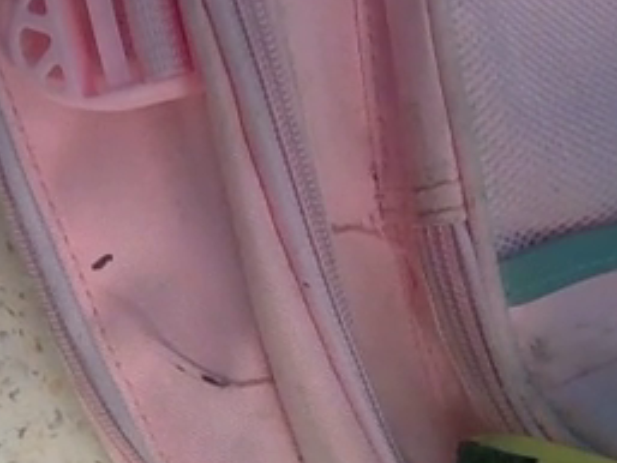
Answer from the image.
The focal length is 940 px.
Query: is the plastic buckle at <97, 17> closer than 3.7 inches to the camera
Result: no
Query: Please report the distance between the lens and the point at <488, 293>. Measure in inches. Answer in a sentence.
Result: From the lens, the point at <488, 293> is about 7.4 inches away.
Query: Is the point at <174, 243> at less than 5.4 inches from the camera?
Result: no
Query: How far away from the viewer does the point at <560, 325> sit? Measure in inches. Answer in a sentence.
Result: From where the picture was taken, the point at <560, 325> is about 7.7 inches away.
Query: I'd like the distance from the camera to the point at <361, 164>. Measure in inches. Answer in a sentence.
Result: Measured from the camera, the point at <361, 164> is 7.2 inches away.
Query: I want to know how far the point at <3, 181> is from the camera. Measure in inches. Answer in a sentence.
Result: The point at <3, 181> lies at roughly 7.3 inches from the camera.
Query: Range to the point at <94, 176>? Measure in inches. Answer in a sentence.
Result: From the lens, the point at <94, 176> is about 7.3 inches away.
